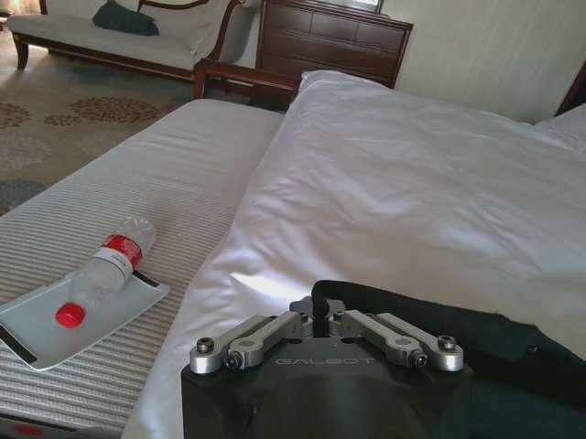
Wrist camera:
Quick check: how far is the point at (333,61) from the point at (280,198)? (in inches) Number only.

104.0

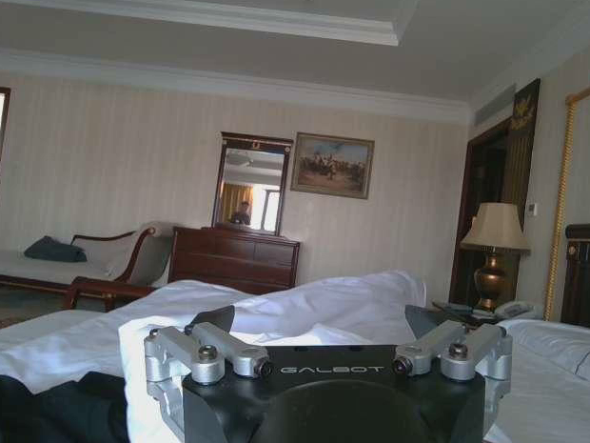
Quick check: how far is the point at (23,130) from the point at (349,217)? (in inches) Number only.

138.1

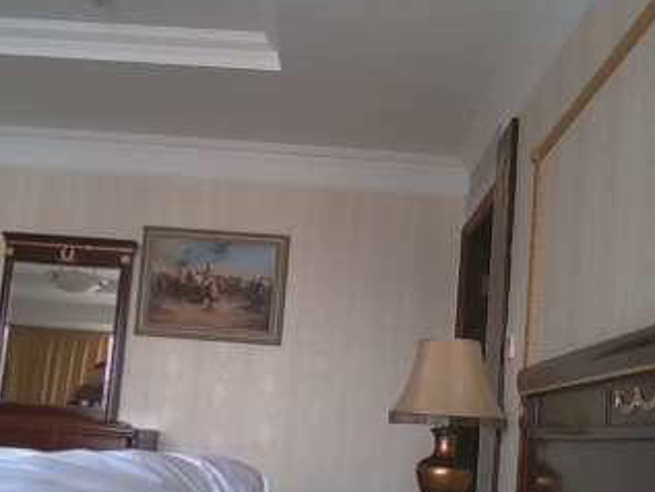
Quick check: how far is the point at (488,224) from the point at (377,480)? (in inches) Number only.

56.2

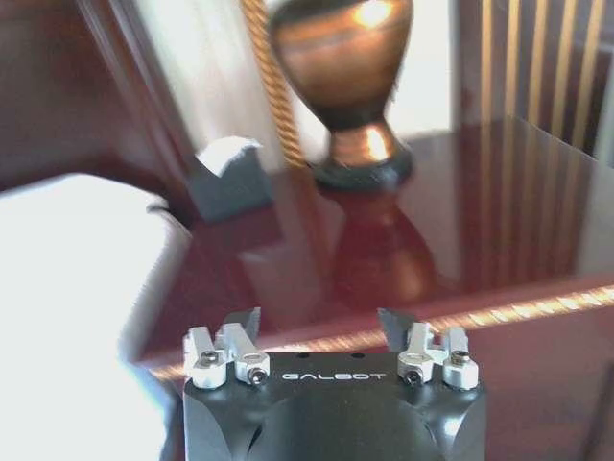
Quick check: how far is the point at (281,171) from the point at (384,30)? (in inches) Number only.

13.1

